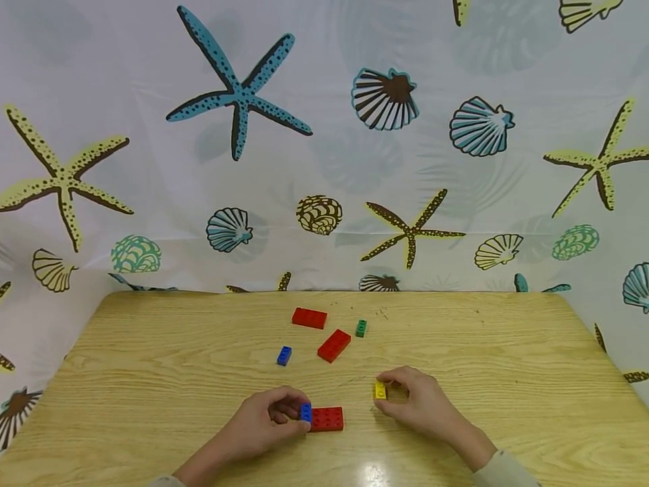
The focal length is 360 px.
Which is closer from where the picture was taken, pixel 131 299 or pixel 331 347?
pixel 331 347

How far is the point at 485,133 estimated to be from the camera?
0.53 metres

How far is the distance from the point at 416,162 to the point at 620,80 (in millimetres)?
303

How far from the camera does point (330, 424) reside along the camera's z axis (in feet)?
1.78

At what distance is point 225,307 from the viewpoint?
29.55 inches

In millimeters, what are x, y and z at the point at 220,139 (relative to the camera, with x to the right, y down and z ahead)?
(-158, -176, 551)

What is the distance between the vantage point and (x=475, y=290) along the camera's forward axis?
796 millimetres

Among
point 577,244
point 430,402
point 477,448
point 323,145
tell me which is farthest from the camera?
point 577,244

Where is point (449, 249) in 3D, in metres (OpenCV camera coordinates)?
(0.248, 0.014, 0.702)

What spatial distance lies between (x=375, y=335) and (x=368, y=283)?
5.20 inches

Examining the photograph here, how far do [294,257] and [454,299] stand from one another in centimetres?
36.8

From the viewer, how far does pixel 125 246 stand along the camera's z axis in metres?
0.63

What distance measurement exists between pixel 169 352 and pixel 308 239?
1.102ft

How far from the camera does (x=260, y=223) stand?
2.212ft

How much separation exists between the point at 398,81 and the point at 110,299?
0.72 meters

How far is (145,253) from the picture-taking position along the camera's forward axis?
660 mm

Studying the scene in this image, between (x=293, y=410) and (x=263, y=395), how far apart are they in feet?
0.24

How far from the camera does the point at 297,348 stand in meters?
0.66

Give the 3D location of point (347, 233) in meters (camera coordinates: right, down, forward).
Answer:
(0.043, -0.022, 0.671)

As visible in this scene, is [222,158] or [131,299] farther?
[131,299]

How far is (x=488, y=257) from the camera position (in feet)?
2.38

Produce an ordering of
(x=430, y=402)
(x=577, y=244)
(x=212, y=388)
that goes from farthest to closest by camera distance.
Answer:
1. (x=577, y=244)
2. (x=212, y=388)
3. (x=430, y=402)

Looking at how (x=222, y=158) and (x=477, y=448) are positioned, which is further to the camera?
(x=222, y=158)
